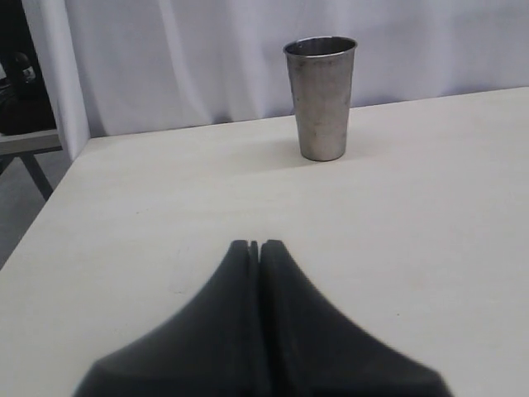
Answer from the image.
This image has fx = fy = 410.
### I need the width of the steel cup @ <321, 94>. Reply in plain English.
About 2.9 inches.

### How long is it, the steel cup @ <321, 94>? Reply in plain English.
6.2 inches or so.

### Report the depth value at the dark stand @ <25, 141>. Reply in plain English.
About 30.7 inches.

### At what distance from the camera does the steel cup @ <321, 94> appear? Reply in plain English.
Estimated at 19.1 inches.

